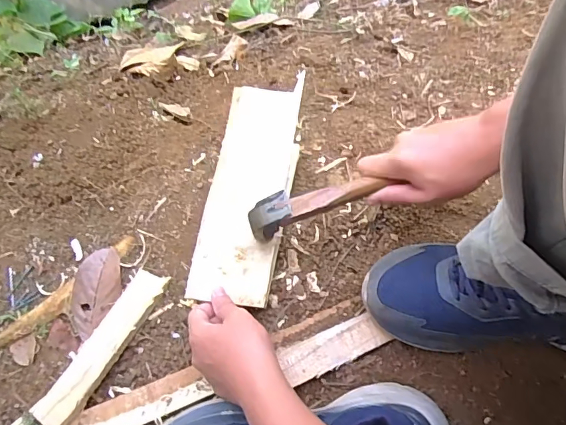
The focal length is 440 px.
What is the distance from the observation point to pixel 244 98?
1.819 ft

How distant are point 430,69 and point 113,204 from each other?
0.516 metres

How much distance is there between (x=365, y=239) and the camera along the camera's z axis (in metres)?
0.521

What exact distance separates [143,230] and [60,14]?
1241mm

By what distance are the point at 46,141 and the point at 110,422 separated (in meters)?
0.418

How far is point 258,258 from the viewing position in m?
0.496

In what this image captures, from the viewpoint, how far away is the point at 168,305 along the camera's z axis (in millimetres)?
526

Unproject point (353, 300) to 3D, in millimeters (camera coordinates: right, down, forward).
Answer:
(80, 101, 504)

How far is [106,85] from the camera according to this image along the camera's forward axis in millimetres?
875

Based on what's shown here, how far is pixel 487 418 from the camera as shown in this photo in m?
0.463

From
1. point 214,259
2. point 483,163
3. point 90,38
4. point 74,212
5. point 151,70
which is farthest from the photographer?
point 90,38

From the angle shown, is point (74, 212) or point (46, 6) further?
point (46, 6)

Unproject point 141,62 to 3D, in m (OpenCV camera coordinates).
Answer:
(-0.291, -0.307, 0.903)

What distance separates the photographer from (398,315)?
43.8 centimetres

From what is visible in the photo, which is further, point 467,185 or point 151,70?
point 151,70

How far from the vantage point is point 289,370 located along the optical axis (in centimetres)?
46.4

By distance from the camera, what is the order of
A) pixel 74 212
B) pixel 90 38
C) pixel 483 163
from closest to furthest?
pixel 483 163 → pixel 74 212 → pixel 90 38

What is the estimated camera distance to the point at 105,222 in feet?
1.875

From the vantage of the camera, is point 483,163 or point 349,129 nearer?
point 483,163

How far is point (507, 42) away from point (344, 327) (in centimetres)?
55.4

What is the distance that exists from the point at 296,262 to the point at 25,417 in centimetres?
33.7

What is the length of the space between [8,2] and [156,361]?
1298 millimetres

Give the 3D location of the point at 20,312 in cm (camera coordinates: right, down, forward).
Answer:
(-31.4, 12.0, 52.7)
